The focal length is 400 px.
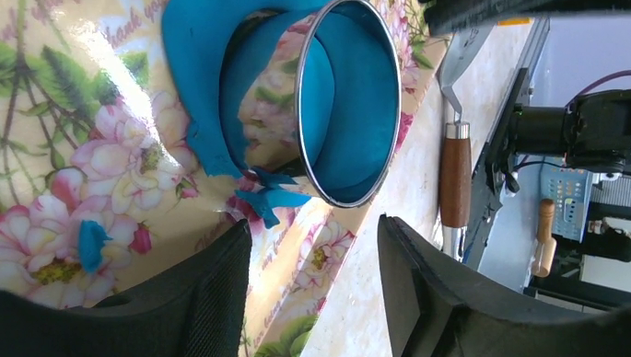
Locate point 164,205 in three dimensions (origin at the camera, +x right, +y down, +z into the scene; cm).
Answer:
(-4.8, 0.9, 12.6)

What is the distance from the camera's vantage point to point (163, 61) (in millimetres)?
119

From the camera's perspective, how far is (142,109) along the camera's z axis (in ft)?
0.38

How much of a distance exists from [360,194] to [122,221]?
82 millimetres

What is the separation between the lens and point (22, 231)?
0.315 ft

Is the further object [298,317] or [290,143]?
[298,317]

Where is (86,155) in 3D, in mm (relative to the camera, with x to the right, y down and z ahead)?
(-61, -6, 105)

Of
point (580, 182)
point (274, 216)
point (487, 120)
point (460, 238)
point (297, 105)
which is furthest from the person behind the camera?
point (580, 182)

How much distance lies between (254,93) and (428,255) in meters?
0.07

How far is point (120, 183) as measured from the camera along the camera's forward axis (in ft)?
0.37

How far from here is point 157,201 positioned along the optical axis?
0.406ft

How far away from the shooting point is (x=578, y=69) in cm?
72.3

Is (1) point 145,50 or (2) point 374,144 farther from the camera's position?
(2) point 374,144

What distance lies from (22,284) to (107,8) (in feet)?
0.24

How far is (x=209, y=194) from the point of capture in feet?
0.46

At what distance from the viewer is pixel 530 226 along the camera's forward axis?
30.77 inches

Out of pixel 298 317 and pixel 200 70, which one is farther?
pixel 298 317

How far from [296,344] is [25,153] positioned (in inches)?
4.85

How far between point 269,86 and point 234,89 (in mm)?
16

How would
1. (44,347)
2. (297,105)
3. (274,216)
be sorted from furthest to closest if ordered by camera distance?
(274,216) → (297,105) → (44,347)

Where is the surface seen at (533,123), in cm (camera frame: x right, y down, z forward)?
(26.8, -6.8, 48.3)

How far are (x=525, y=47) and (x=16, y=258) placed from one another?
63.3 centimetres

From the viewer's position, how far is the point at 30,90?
3.67 inches
